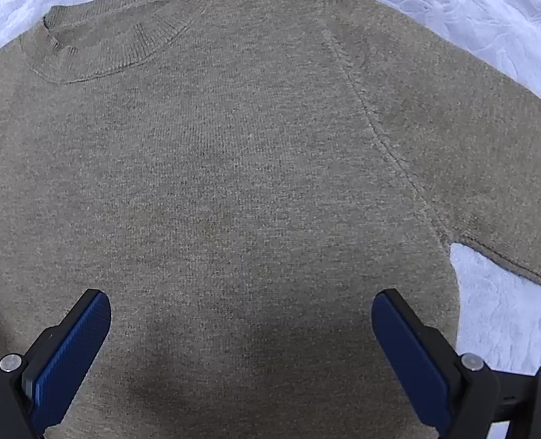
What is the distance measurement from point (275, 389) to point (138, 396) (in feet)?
0.244

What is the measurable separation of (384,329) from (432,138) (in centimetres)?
12.3

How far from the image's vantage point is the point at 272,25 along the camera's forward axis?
190mm

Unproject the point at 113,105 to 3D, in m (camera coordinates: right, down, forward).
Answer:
(-0.101, -0.074, 0.186)

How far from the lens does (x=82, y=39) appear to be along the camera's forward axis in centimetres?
19.6

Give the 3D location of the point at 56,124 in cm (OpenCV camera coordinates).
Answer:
(-14.7, -6.5, 18.5)

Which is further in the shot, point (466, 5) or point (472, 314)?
point (466, 5)

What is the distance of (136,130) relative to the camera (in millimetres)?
183

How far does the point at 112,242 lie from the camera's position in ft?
0.555

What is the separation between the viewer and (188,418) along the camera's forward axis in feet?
0.484

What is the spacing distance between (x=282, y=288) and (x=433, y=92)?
0.151 meters

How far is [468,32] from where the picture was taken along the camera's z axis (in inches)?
7.34

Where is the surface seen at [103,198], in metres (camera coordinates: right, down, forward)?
(-0.097, -0.011, 0.174)

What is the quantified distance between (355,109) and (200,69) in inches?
3.86

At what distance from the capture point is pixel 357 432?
0.466ft

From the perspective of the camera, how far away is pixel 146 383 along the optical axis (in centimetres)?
15.2

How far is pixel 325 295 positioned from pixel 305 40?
154 mm

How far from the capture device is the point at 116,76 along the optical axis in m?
0.188

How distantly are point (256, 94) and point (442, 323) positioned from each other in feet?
0.544

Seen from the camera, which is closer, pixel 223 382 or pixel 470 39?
pixel 223 382

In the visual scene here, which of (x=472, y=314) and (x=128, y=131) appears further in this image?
(x=128, y=131)
